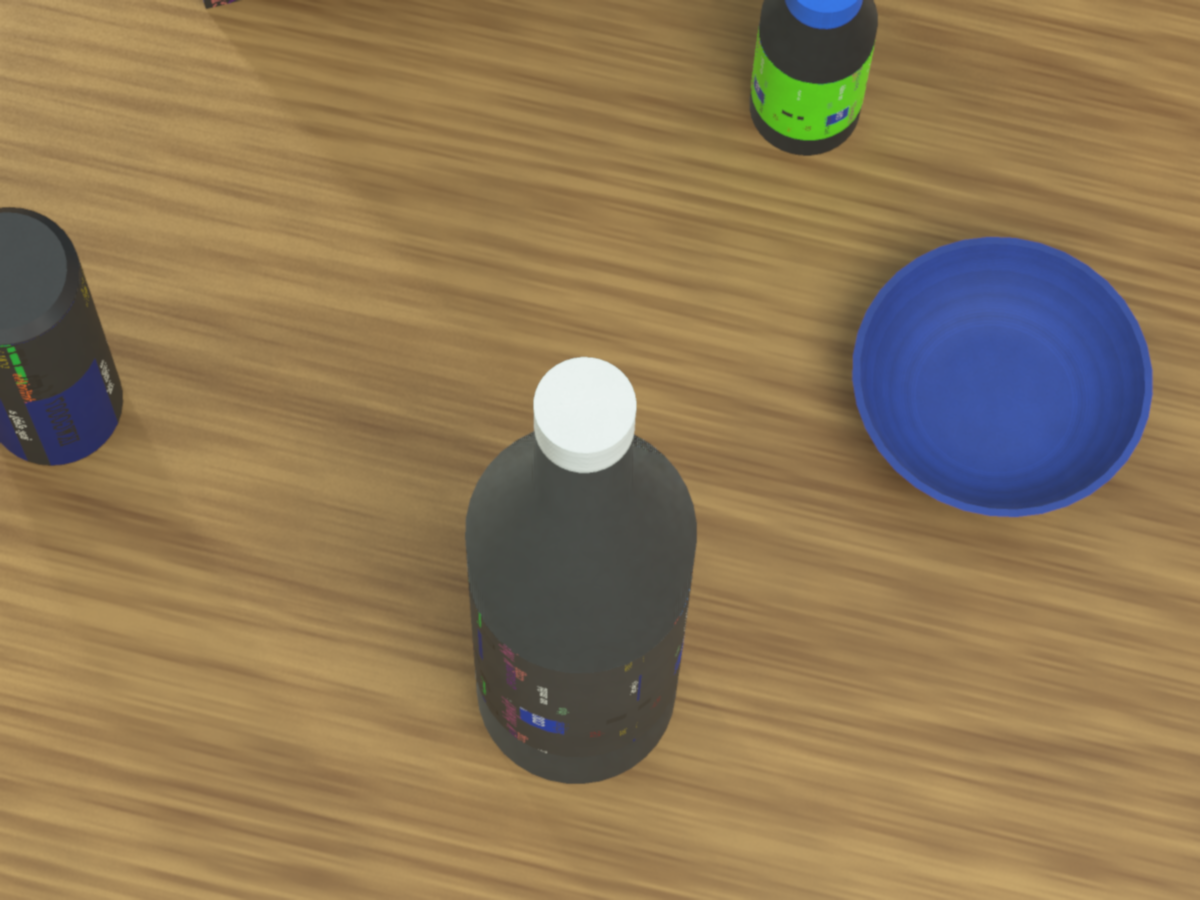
I want to know how far point x=792, y=107 is from the camera. No need to be exact.
4 feet
Not the pixel distance, the real one: how far is the bowl at pixel x=1002, y=376 from the bottle at pixel x=579, y=582? No need to be exact.
1 foot
How far does point x=585, y=632 sit from point x=801, y=76? No need to be exact.
1 foot
Okay, the bowl at pixel x=1002, y=376 versus the bottle at pixel x=579, y=582: which one's closer to the camera?
the bottle
Quick one: point x=585, y=632 nearer the lens than point x=801, y=76? (yes/no)
yes
Is point x=585, y=488 at a shallower depth than point x=900, y=305? (yes/no)
yes
Can you measure point x=900, y=305 to point x=115, y=639? No need to be exact.
1 foot
Is the separation between point x=115, y=639 and the camera under 2 feet? (yes/no)
no
